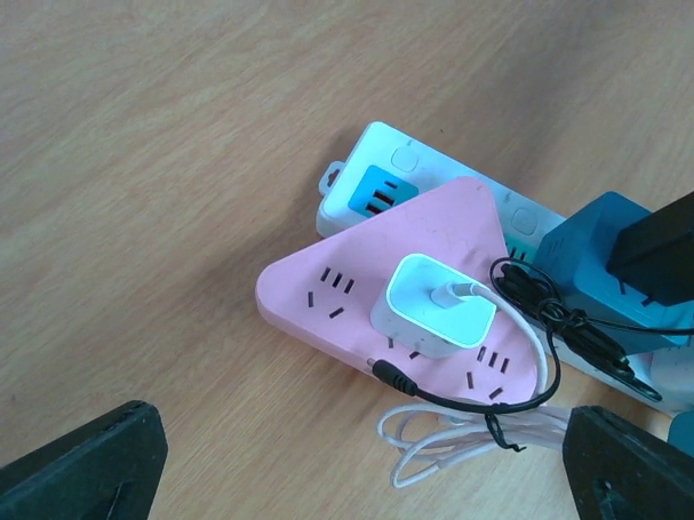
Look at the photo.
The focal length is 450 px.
### Excluding the object nearer the left edge of the view, which one remains, the black plug or the white charger?
A. the black plug B. the white charger
A.

### If I crop a thin strip at a time from the left side, which of the black plug or the white charger stays in the picture longer?
A. the white charger B. the black plug
B.

